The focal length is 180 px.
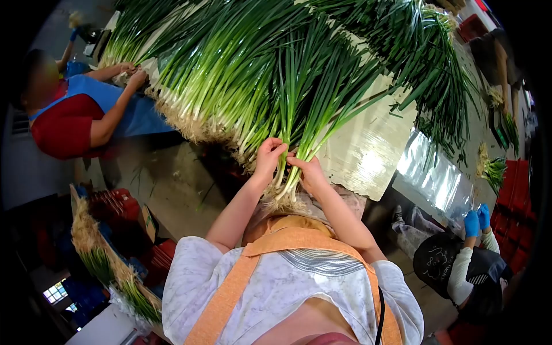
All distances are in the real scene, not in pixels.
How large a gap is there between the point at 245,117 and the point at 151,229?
1.743 metres

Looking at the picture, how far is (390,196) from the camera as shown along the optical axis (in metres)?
1.216

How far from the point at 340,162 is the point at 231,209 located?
37.5 centimetres

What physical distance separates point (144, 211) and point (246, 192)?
193.0 centimetres

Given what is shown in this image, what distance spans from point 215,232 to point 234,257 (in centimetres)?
13.3

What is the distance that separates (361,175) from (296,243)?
1.340ft

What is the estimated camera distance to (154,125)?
0.789 m

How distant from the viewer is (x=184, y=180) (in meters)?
1.502

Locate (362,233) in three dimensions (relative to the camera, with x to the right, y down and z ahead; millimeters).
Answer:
(213, 146, 359)

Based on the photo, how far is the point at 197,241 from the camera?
0.967 feet

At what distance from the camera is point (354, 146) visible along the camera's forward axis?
54.3cm

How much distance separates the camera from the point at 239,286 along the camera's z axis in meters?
0.194

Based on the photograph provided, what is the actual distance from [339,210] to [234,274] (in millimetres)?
285

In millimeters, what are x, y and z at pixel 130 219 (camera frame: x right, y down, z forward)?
(-1611, 550, 1500)

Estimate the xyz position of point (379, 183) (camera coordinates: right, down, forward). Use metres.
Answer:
(0.376, 0.043, 0.538)

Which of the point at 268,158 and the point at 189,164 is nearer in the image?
the point at 268,158

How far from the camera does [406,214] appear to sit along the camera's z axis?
1216mm

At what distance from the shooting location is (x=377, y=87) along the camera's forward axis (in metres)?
0.505

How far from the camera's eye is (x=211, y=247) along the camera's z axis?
30.9cm

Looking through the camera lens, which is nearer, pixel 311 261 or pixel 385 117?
pixel 311 261

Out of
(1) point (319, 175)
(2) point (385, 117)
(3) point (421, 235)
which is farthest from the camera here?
(3) point (421, 235)

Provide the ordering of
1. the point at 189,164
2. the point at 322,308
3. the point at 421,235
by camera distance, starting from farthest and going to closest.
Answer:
the point at 189,164 → the point at 421,235 → the point at 322,308

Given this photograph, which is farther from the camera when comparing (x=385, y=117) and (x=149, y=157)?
(x=149, y=157)
